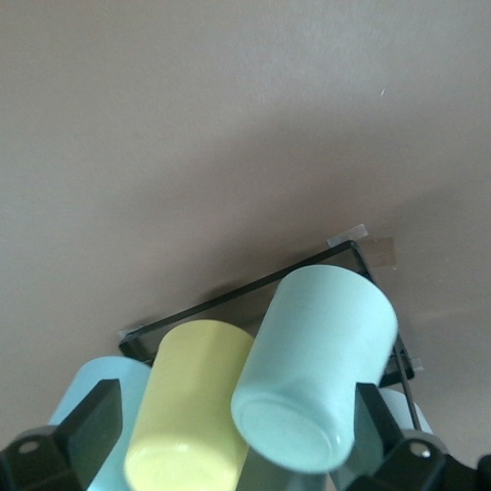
Q: How far do you have to raise or lower the gripper, in its own frame, to point straight at the mint cup at (316,369)? A rough figure will do.
A: up by 4 millimeters
Q: how far to strafe and how far to raise or lower to aim at the yellow cup at (189,410)
A rough figure will do.
A: left by 26 millimeters, down by 22 millimeters
Q: Does the blue cup at (91,372) lie on the left-hand or right-hand side of the gripper?
A: left
Q: Which way, and how far, should the hand shift sideways to be centered on the mint cup at (316,369)? A rough figure will do.
A: right by 33 millimeters
Q: How far ahead, along the approach direction, is the mint cup at (316,369) from the gripper fingers? A rough figure will do.
A: approx. 12 millimeters
